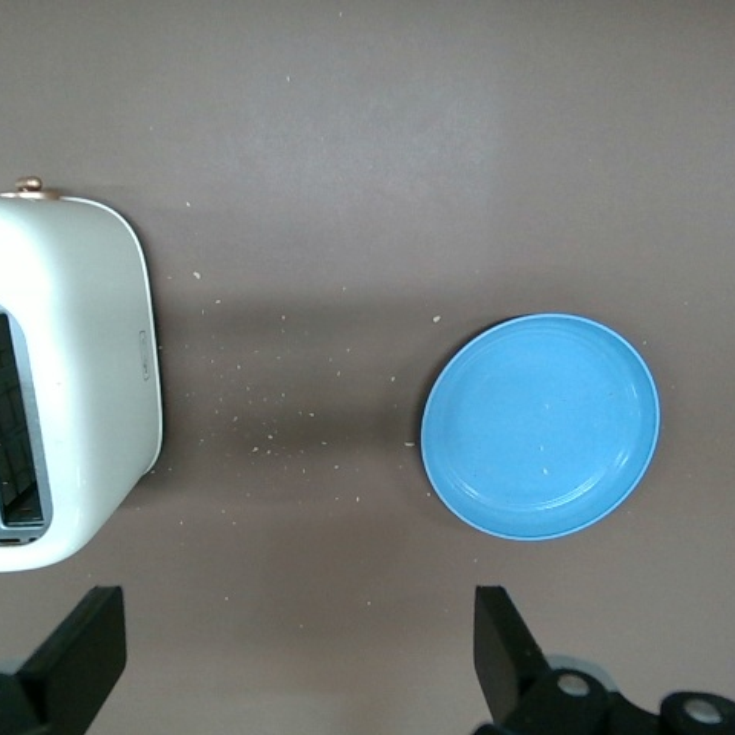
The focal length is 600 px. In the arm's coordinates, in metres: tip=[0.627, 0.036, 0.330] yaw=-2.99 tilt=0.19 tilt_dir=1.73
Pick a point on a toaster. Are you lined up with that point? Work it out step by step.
Toaster: at (25, 282)
Where the gripper would land: (324, 336)
Offset right in the picture ≈ -0.154 m
Offset up in the picture ≈ 0.069 m
Picture right, in the arm's axes = (cos(yaw), sin(yaw)) = (cos(-2.99), sin(-2.99)) = (-0.989, -0.151)
Picture up, in the arm's axes = (-sin(yaw), cos(yaw)) = (0.151, -0.989)
Move = offset right × picture right + offset up × picture up = -0.154 × (-0.989, -0.151) + 0.069 × (0.151, -0.989) = (0.163, -0.045) m
Goal = tip + move = (0.627, 0.036) + (0.163, -0.045) = (0.790, -0.009) m
Length of the move = √(0.163² + (-0.045)²) = 0.169 m
Lined up (within 0.02 m)? 0.169 ≥ 0.02, so no
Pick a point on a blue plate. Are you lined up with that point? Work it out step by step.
Blue plate: at (542, 414)
Where the gripper would land: (324, 336)
Offset right in the picture ≈ 0.184 m
Offset up in the picture ≈ -0.070 m
Picture right, in the arm's axes = (cos(yaw), sin(yaw)) = (cos(-2.99), sin(-2.99)) = (-0.989, -0.151)
Picture up, in the arm's axes = (-sin(yaw), cos(yaw)) = (0.151, -0.989)
Move = offset right × picture right + offset up × picture up = 0.184 × (-0.989, -0.151) + (-0.070) × (0.151, -0.989) = (-0.193, 0.041) m
Goal = tip + move = (0.627, 0.036) + (-0.193, 0.041) = (0.434, 0.077) m
Length of the move = √((-0.193)² + 0.041²) = 0.197 m
Lined up (within 0.02 m)? 0.197 ≥ 0.02, so no
